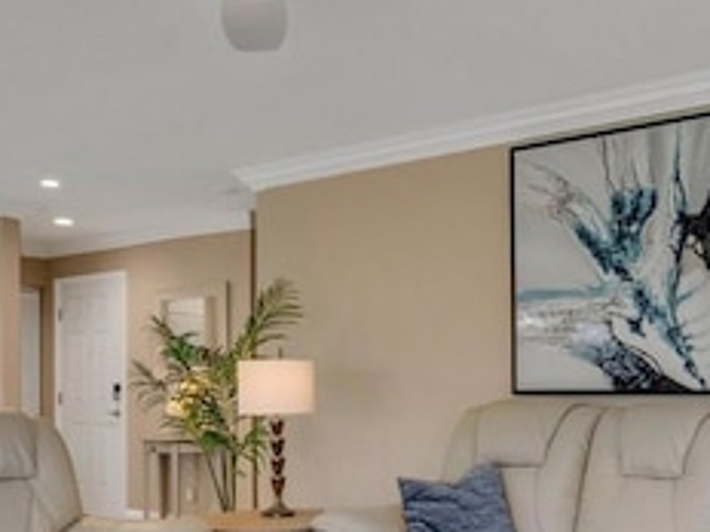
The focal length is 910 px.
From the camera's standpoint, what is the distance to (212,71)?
367 centimetres

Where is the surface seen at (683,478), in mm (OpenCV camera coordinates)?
(1157, 744, 3016)

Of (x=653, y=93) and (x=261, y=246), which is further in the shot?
(x=261, y=246)

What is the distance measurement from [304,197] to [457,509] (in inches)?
90.4

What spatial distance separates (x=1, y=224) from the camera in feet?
21.4

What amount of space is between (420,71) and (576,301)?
3.82 feet

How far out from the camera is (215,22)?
3.20 metres

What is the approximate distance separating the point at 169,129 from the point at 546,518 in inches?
100

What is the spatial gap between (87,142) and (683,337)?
3.02 meters

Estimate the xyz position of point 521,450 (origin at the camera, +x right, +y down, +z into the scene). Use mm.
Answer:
(663, 730, 3459)

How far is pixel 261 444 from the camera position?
4.60 meters

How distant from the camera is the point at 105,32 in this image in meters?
3.29

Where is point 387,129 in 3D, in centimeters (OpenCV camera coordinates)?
(17, -63, 439)

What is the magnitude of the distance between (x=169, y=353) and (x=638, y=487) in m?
2.52

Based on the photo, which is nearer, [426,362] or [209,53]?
[209,53]

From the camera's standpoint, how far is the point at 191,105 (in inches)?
162

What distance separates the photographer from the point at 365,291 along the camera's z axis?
4693mm

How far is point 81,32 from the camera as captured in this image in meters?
3.30

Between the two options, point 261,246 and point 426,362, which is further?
point 261,246

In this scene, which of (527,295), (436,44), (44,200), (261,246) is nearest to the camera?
(436,44)

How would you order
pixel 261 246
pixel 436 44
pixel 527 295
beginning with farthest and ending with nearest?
pixel 261 246
pixel 527 295
pixel 436 44

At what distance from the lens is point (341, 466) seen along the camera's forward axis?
4.70 m

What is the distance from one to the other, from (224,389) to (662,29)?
2762 mm
